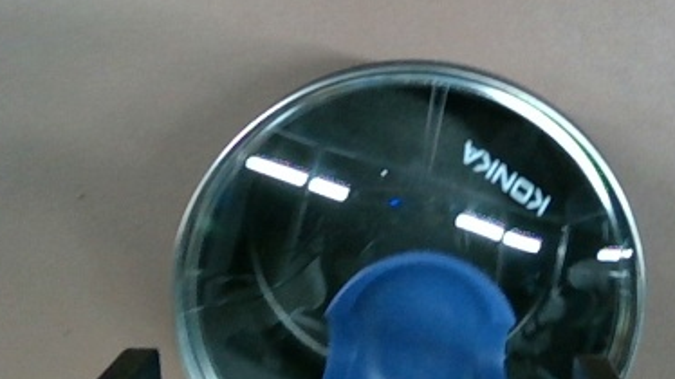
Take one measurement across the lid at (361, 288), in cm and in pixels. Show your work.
Actual size: about 16.8 cm
Edge pixels: (175, 288), (641, 288)
Apparent size = 641 - 175 = 466 px
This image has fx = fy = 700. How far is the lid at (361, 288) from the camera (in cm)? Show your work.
Depth = focal length * actual size / apparent size = 700 * 16.8 / 466 = 25.2 cm
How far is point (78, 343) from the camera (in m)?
0.338
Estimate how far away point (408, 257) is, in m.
0.201
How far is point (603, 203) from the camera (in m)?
0.241
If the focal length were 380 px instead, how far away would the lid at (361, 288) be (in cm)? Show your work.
Depth = focal length * actual size / apparent size = 380 * 16.8 / 466 = 13.7 cm
